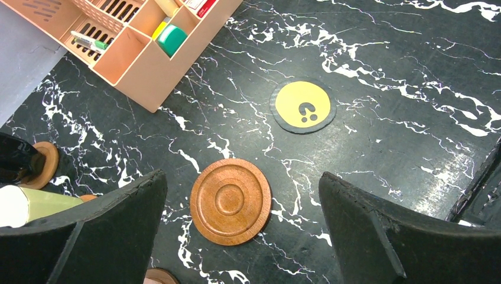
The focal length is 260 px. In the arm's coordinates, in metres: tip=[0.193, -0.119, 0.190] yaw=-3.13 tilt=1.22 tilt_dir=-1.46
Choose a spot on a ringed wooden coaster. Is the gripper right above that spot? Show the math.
Ringed wooden coaster: at (230, 199)
Spot straight below the gripper: (282, 205)
Error right in the image ~ -0.066 m
Error up in the image ~ 0.009 m
Image right, in the arm's axes = (cos(yaw), sin(yaw)) = (cos(-3.13), sin(-3.13)) = (-1.000, -0.012)
Image up, in the arm's axes = (-sin(yaw), cos(yaw)) = (0.012, -1.000)
Move = error right * image right + error up * image up = -0.066 * (-1.000, -0.012) + 0.009 * (0.012, -1.000) = (0.066, -0.008) m
Goal = tip + move = (0.193, -0.119) + (0.066, -0.008) = (0.259, -0.127) m
Distance to move = sqrt(0.066**2 + (-0.008)**2) = 0.066 m
Lined up (within 0.02 m)? 0.066 >= 0.02, so no
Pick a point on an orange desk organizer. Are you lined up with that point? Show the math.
Orange desk organizer: at (145, 73)
Spot straight below the gripper: (282, 205)
Error right in the image ~ -0.181 m
Error up in the image ~ 0.183 m
Image right, in the arm's axes = (cos(yaw), sin(yaw)) = (cos(-3.13), sin(-3.13)) = (-1.000, -0.012)
Image up, in the arm's axes = (-sin(yaw), cos(yaw)) = (0.012, -1.000)
Move = error right * image right + error up * image up = -0.181 * (-1.000, -0.012) + 0.183 * (0.012, -1.000) = (0.183, -0.181) m
Goal = tip + move = (0.193, -0.119) + (0.183, -0.181) = (0.376, -0.300) m
Distance to move = sqrt(0.183**2 + (-0.181)**2) = 0.257 m
Lined up (within 0.02 m)? 0.257 >= 0.02, so no
